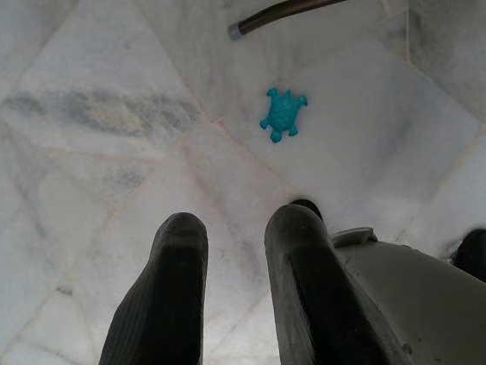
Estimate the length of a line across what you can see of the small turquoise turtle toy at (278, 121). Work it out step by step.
Physical size ≈ 9.0 cm
Endpoints: (272, 141), (290, 91)
Size in the image = √((290 − 272)² + (141 − 91)²) = 53 px
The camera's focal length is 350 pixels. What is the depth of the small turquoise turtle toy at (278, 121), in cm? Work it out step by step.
Distance = focal length × physical size / size in the image = 350 × 9.0 / 53 = 59.4 cm
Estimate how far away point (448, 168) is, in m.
0.595
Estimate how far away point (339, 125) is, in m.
0.607
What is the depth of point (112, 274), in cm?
66.9
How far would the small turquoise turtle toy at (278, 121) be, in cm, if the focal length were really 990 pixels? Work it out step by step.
Distance = focal length × physical size / size in the image = 990 × 9.0 / 53 = 168.1 cm
